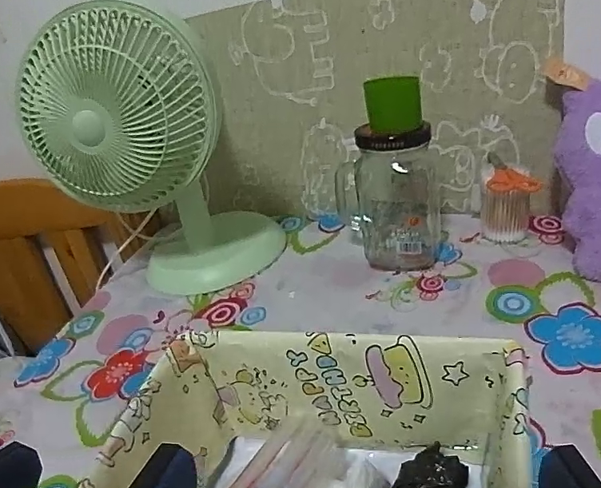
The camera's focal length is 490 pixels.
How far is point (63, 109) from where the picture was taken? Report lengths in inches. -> 15.8 inches or so.
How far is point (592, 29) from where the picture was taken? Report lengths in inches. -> 17.1 inches or so.
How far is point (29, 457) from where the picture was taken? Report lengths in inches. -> 5.6 inches or so.
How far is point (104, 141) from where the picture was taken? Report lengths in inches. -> 16.2 inches or so.
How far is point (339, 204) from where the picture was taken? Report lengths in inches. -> 25.0 inches or so.
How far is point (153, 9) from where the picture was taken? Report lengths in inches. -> 14.4 inches or so.
